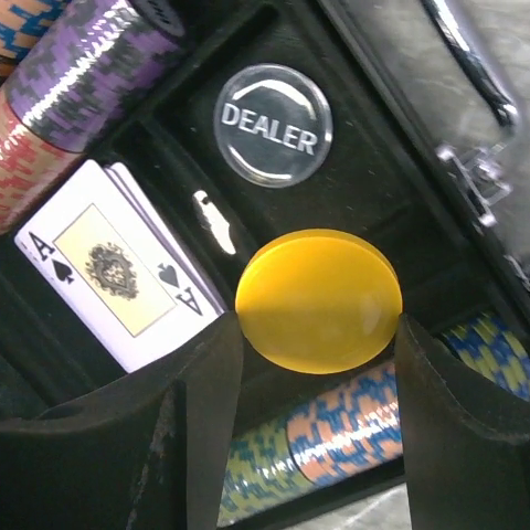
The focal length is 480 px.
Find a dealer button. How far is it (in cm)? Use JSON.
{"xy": [274, 129], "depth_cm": 19.9}
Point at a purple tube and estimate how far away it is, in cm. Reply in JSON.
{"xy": [108, 49], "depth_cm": 16.9}
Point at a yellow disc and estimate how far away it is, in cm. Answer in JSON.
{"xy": [319, 297], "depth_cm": 13.9}
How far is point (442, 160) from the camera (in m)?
0.167
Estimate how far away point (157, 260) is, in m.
0.217
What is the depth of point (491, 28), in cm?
18.1
